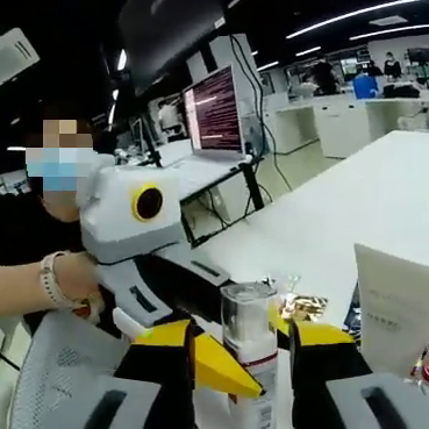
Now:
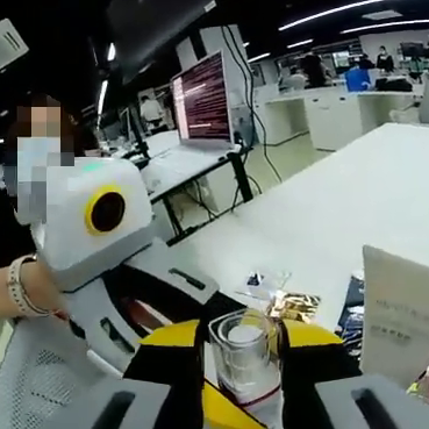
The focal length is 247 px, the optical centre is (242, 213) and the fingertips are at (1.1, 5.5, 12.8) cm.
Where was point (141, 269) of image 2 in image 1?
[167, 258]
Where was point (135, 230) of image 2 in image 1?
[169, 224]
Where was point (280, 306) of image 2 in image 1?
[291, 307]
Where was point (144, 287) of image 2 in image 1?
[169, 274]
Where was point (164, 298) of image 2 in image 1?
[185, 284]
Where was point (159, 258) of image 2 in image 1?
[183, 252]
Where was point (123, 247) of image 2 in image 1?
[157, 237]
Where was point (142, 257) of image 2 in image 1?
[169, 250]
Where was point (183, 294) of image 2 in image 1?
[201, 279]
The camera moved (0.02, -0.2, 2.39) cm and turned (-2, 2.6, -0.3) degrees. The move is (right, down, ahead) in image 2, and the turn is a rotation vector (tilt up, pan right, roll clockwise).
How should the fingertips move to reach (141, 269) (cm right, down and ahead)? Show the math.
Match in image 1: (167, 258)
Lens distortion: too large to triangulate
Depth by eye ≈ 14.4 cm
Right of the camera ≈ -6.4 cm
Down from the camera ≈ 3.5 cm
From the fingertips = (right, down, depth) - fingertips = (-6.4, 3.5, 14.4) - (1.1, 5.5, 12.8) = (-7.5, -2.0, 1.6) cm
Would closing now pinch that exact spot? no
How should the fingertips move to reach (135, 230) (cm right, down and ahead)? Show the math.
Match in image 1: (169, 224)
Lens distortion: too large to triangulate
Depth by eye ≈ 13.9 cm
Right of the camera ≈ -6.5 cm
Down from the camera ≈ 1.1 cm
From the fingertips = (right, down, depth) - fingertips = (-6.5, 1.1, 13.9) - (1.1, 5.5, 12.8) = (-7.6, -4.4, 1.1) cm
Would closing now pinch that exact spot? no
